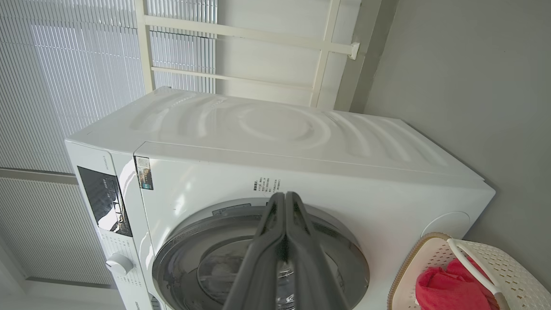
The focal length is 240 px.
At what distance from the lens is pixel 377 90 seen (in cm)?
110.8

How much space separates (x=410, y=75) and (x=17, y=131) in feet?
7.533

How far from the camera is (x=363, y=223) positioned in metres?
0.470

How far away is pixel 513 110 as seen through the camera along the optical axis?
47.4 centimetres

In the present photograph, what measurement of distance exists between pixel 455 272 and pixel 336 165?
0.336 m

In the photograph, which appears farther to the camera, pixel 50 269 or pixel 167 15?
pixel 50 269

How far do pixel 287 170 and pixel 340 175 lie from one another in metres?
0.097

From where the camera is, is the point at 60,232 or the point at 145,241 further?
the point at 60,232

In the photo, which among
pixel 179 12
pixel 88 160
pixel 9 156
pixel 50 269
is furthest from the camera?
pixel 50 269

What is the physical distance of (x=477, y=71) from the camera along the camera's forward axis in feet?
1.912

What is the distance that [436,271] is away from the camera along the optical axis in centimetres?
47.5

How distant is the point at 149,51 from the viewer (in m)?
1.235

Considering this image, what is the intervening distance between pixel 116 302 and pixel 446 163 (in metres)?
2.790

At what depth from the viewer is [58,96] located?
56.33 inches

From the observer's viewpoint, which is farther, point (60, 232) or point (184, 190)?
point (60, 232)

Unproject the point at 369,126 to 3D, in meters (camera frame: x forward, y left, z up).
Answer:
(0.733, -0.285, 0.087)

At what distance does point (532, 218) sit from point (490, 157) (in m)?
0.156

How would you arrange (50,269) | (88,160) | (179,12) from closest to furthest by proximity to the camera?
(88,160), (179,12), (50,269)

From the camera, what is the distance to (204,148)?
0.447 meters

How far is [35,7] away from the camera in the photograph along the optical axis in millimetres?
1236

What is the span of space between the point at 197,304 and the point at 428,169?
0.624 m

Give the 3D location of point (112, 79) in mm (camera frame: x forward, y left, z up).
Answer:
(1393, 947, 435)

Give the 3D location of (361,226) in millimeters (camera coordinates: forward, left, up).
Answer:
(473, -177, -146)
